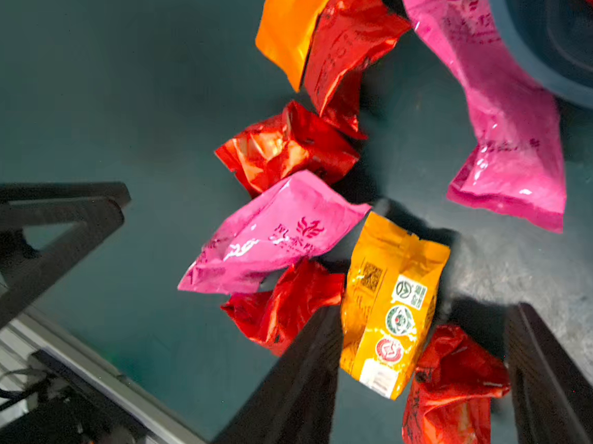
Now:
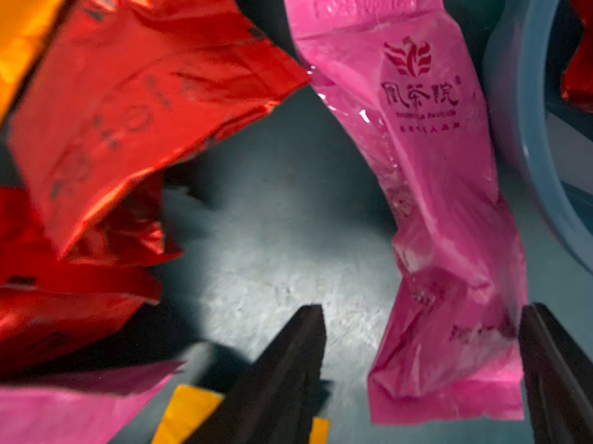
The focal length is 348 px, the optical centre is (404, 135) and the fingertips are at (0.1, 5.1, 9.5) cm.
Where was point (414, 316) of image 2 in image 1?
[473, 153]
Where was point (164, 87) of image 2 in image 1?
[349, 38]
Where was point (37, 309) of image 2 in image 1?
[315, 152]
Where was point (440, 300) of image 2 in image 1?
[484, 133]
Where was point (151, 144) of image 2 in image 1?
[345, 60]
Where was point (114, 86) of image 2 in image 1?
[333, 42]
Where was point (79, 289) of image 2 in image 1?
[328, 147]
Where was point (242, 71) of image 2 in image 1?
[380, 27]
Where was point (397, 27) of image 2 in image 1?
out of view
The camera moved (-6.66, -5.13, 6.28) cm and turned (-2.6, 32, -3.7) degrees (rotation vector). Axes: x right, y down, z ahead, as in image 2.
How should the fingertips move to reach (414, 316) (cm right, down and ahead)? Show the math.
In image 1: (473, 153)
Lens distortion: small
With the camera's turn undone = (473, 153) rotated by (2.6, -32, 3.7) degrees = (271, 135)
Shift in y = 135 - 316 = -181 px
Pixels from centre = 135 - 135 = 0 px
Depth = (focal length * move down - pixels from centre * move ahead) / shift = (348 * (-5.13) - 0 * 6.28) / (-181) = (-1785.24 - 0) / (-181) = -1785.24 / (-181) = 9.9 cm
Right of the camera ~ 0.3 cm
Down from the camera ~ 4.8 cm
From the fingertips = (right, down, depth) - fingertips = (0.3, 4.8, 9.9) - (0.1, 5.1, 9.5) = (0.2, -0.3, 0.4) cm
Would closing now pinch that exact spot? yes
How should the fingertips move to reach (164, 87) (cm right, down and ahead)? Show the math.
In image 1: (349, 38)
Lens distortion: small, but non-square pixels can throw off triangulation
Depth ~ 8.5 cm
Right of the camera = (x - centre x) * depth / focal length = (164 - 404) * 8.5 / 348 = -5.9 cm
Down from the camera = (y - centre y) * depth / focal length = (87 - 135) * 8.5 / 348 = -1.2 cm
From the fingertips = (right, down, depth) - fingertips = (-5.9, -1.2, 8.5) - (0.1, 5.1, 9.5) = (-6.0, -6.3, -1.0) cm
Would closing now pinch that exact spot? no
